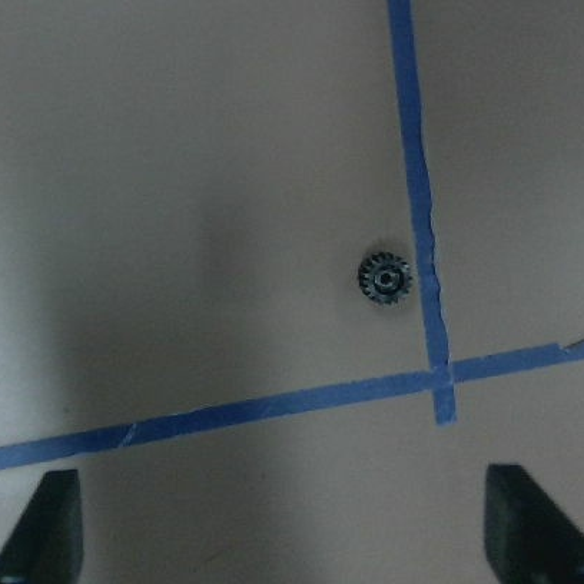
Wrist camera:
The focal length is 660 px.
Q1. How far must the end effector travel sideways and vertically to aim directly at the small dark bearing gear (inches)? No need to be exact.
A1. 2 inches right, then 1 inch up

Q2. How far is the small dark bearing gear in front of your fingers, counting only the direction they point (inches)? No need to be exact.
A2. 5 inches

